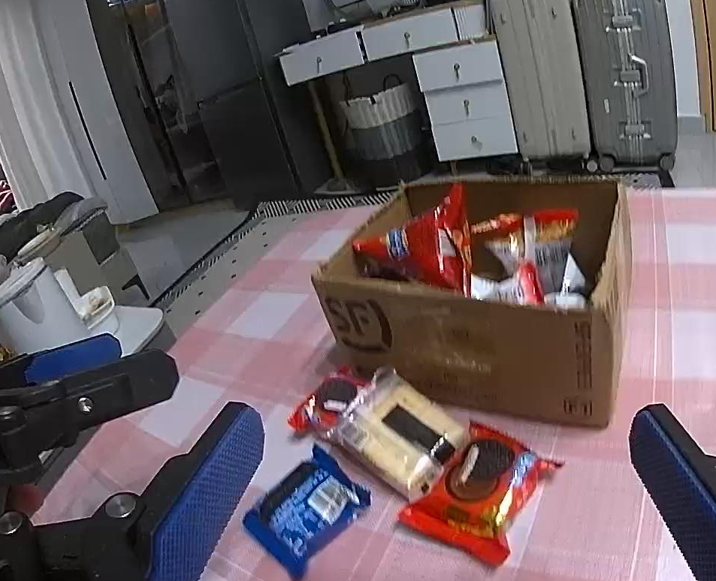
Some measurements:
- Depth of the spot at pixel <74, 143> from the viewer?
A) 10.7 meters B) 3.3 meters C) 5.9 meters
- B) 3.3 meters
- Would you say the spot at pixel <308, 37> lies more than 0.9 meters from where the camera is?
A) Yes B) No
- A) Yes
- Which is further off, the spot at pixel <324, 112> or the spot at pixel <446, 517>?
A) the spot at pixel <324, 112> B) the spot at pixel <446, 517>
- A) the spot at pixel <324, 112>
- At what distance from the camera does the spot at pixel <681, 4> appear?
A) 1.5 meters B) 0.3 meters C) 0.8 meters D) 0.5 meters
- A) 1.5 meters
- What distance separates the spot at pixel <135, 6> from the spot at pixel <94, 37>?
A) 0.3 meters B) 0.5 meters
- B) 0.5 meters
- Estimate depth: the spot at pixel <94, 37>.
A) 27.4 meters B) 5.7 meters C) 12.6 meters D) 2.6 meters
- D) 2.6 meters
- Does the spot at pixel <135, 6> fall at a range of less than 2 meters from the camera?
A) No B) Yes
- A) No
